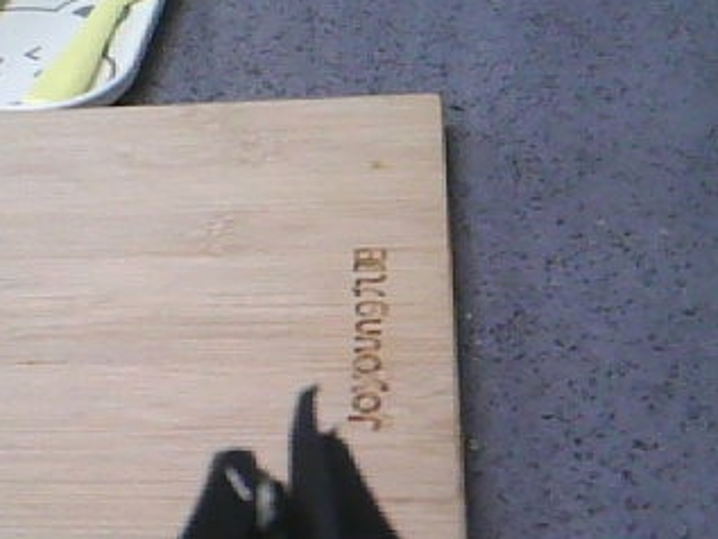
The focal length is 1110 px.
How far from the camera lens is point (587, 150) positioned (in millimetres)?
397

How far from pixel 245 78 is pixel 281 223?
0.12 m

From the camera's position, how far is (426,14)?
477mm

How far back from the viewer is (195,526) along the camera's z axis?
95mm

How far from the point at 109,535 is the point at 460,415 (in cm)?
9.3

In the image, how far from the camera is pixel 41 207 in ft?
1.19

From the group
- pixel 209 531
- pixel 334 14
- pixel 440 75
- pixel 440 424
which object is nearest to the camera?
pixel 209 531

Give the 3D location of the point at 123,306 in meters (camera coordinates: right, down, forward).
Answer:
(-0.069, 0.011, 0.325)

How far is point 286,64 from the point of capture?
453 millimetres

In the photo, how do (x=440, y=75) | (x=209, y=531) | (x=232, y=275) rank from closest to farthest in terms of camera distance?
(x=209, y=531)
(x=232, y=275)
(x=440, y=75)

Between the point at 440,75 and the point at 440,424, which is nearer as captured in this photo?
the point at 440,424

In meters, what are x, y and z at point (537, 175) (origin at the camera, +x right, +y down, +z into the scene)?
(0.061, -0.032, 0.389)

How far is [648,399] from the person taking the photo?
1.024 feet

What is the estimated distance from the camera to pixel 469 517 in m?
0.29

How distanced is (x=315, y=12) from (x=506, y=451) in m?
0.25

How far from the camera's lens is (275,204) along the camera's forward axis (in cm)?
35.7

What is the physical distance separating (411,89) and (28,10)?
18.6 centimetres

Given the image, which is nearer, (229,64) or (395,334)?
(395,334)

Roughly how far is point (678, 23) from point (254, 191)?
0.659 ft

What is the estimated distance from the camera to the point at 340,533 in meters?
0.09

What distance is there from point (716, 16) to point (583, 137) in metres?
0.10

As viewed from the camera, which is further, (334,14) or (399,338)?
(334,14)

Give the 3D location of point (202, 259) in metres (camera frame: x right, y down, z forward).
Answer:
(-0.048, -0.003, 0.339)
